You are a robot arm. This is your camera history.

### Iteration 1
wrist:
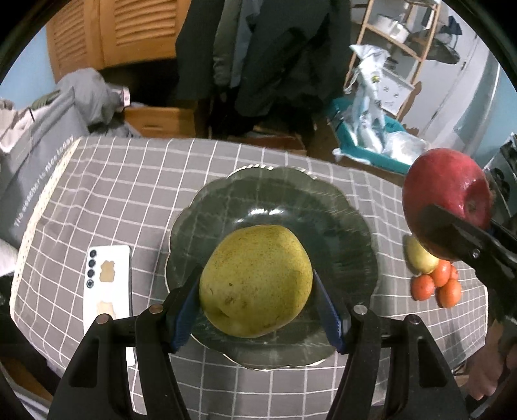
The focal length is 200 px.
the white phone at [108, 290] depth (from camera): 7.2 in

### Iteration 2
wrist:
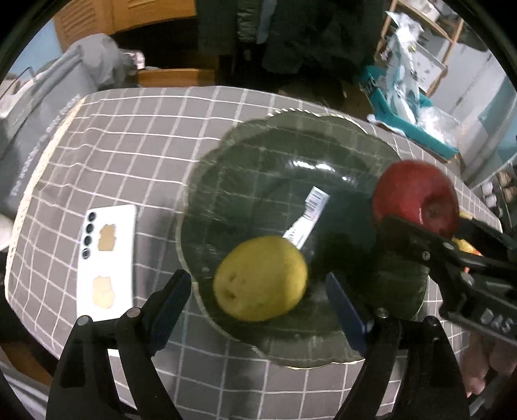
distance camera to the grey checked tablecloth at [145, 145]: 8.4 in
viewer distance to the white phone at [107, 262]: 6.0 in

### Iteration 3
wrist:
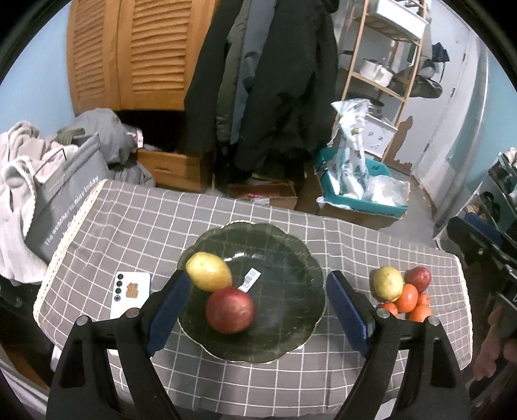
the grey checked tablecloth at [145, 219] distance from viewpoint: 14.9 in
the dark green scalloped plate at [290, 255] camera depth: 13.8 in
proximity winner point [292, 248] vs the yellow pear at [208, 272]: the yellow pear at [208, 272]
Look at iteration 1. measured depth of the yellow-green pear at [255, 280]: 3.3 in
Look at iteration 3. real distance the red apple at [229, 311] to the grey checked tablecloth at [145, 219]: 10.7 in

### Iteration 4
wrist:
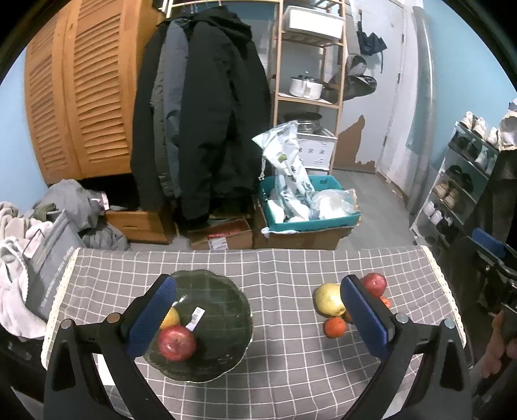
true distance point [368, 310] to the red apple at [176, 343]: 12.8 in

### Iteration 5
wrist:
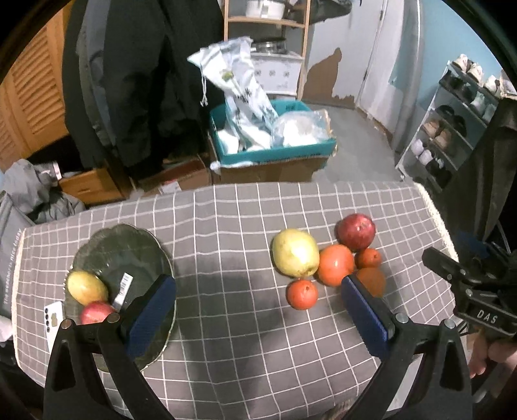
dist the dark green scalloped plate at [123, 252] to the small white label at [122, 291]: 2.7 in
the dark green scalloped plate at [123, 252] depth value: 11.3 in
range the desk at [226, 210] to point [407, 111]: 59.4 in

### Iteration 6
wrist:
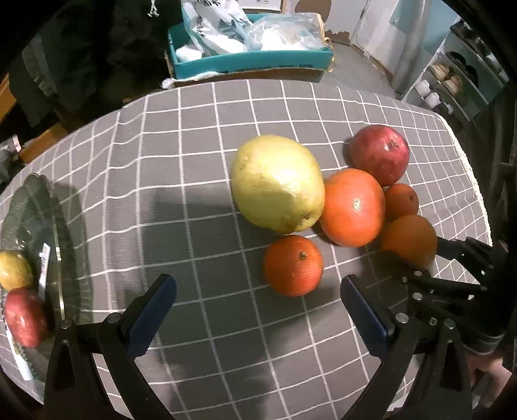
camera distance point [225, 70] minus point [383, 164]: 5.4 in
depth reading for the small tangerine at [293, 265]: 4.9 in
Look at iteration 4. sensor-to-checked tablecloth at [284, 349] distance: 12.3 in
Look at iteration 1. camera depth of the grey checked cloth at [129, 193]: 10.3 in
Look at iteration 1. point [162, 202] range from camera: 10.6 in
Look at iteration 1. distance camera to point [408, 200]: 3.6 in
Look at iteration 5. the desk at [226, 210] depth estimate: 13.5 in
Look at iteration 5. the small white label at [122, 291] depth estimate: 10.3 in
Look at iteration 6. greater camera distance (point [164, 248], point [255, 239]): point [255, 239]
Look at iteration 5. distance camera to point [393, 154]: 46.9 in
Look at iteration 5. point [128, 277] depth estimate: 10.9 in
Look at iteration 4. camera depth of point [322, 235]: 27.3 in
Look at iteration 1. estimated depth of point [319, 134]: 23.3 in
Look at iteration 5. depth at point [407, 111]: 38.1 in
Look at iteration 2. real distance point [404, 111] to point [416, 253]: 20.8 in
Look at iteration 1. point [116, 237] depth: 9.1 in
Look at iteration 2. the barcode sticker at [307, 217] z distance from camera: 8.0 in
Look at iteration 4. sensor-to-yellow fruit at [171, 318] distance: 12.7 in
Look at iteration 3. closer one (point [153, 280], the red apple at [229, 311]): the red apple at [229, 311]
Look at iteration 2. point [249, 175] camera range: 8.0 in
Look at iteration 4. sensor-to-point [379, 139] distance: 61.8 in
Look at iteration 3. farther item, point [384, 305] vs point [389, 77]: point [389, 77]
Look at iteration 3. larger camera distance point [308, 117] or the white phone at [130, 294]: point [308, 117]
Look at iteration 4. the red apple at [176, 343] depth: 10.7 in
